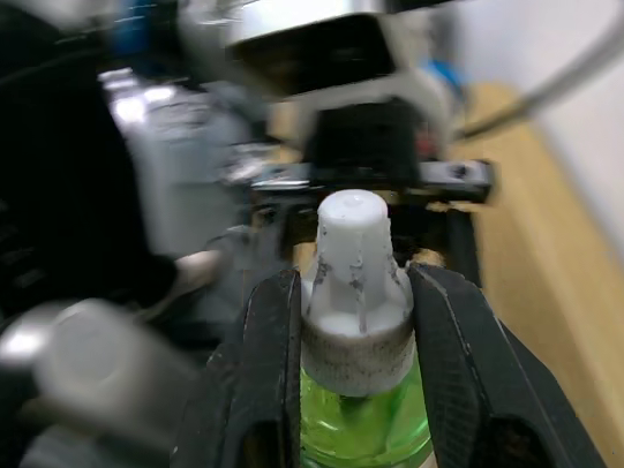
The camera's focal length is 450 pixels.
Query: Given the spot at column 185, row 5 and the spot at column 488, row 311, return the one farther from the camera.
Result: the spot at column 185, row 5
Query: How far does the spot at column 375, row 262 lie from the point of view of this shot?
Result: 8.6 cm
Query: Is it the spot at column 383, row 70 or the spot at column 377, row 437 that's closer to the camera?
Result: the spot at column 377, row 437
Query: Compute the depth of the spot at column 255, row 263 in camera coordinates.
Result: 14.6 cm
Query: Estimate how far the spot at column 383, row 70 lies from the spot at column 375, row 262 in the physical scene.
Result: 6.3 cm
